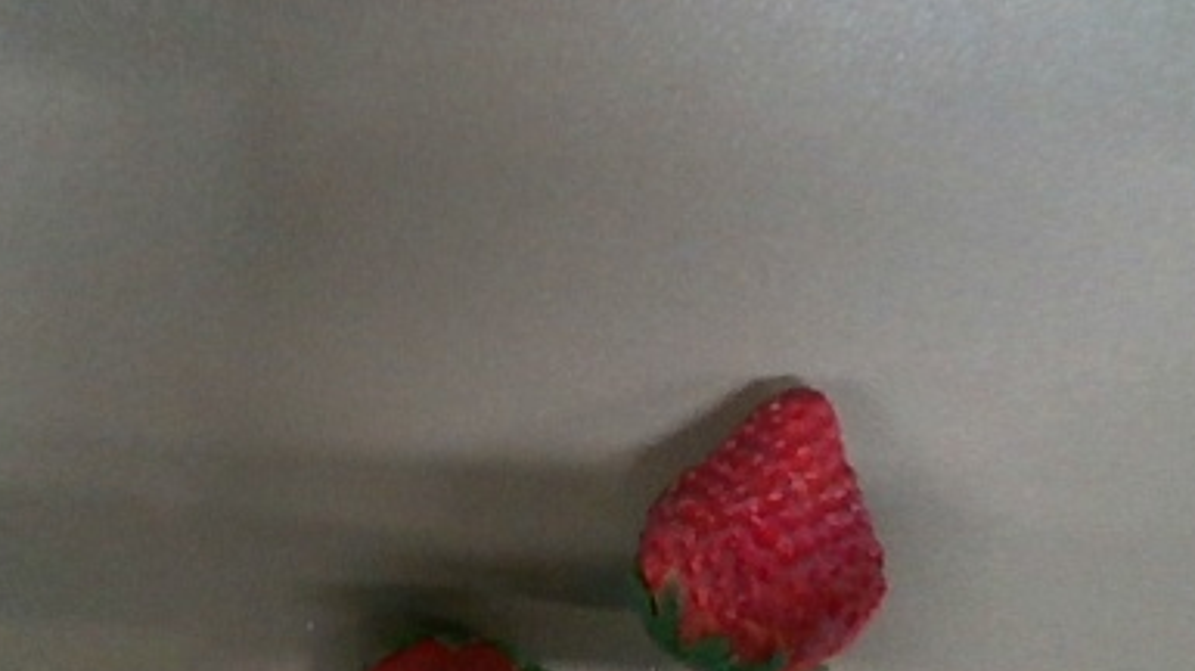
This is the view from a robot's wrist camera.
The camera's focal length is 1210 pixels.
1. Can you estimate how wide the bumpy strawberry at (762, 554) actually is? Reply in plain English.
Maybe 0.032 m.
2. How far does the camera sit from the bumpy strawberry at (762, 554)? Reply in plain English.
The camera is 0.146 m from the bumpy strawberry at (762, 554).
